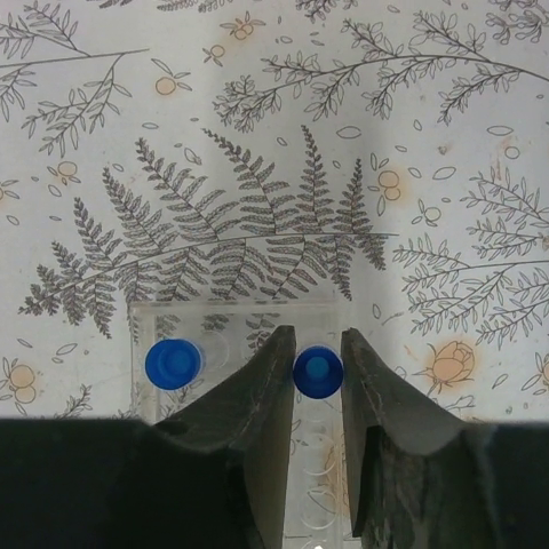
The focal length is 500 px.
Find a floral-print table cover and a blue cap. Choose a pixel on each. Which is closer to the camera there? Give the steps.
Floral-print table cover: pixel (495, 168), depth ≈ 21.7 cm
Blue cap: pixel (172, 363), depth ≈ 12.1 cm
Depths: 12.1 < 21.7
Closer: blue cap
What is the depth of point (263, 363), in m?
0.110
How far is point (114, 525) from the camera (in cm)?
3.0
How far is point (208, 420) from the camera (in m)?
0.078
